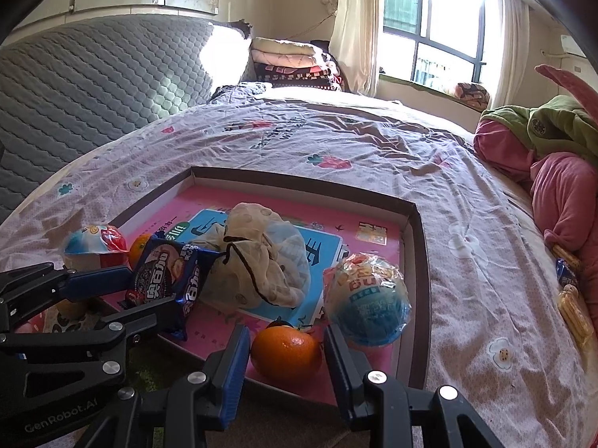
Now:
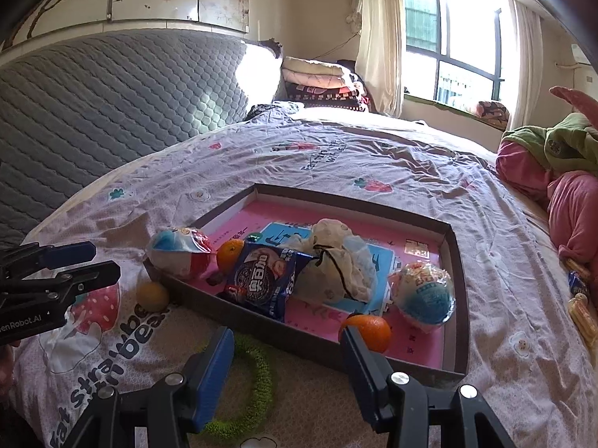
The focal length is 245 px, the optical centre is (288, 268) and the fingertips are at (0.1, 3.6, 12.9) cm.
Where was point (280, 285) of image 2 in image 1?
[176, 290]
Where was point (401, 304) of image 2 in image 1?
[332, 314]
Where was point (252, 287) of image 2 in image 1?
[150, 293]
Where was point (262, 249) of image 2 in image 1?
[163, 246]
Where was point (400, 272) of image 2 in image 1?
[336, 269]
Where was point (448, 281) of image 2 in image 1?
[398, 284]
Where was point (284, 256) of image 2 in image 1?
[184, 254]
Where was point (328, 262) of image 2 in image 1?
[236, 259]
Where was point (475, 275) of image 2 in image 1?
[446, 265]
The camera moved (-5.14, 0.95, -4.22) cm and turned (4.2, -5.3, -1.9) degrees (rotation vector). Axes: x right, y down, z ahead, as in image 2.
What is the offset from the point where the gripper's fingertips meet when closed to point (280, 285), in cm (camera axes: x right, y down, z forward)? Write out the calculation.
Same point in image 1: (176, 290)
Lens distortion: too large to triangulate
Depth by eye ≈ 18.9 cm
Right of the camera = (x - centre x) × depth / focal length = (280 - 288) × 18.9 / 245 = -0.6 cm
Down from the camera = (y - centre y) × depth / focal length = (285 - 268) × 18.9 / 245 = 1.3 cm
Offset = (right, down, depth) - fingertips = (-0.6, 1.3, 18.9) - (0.1, 3.6, 12.9) = (-0.7, -2.3, 6.0) cm
Between the fingers? no
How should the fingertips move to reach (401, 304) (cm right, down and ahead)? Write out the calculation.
Same point in image 1: (332, 314)
Lens distortion: too large to triangulate
Depth by eye ≈ 17.4 cm
Right of the camera ≈ 8.8 cm
Down from the camera ≈ 2.7 cm
Offset = (right, down, depth) - fingertips = (8.8, 2.7, 17.4) - (0.1, 3.6, 12.9) = (8.7, -0.9, 4.5) cm
Between the fingers? no
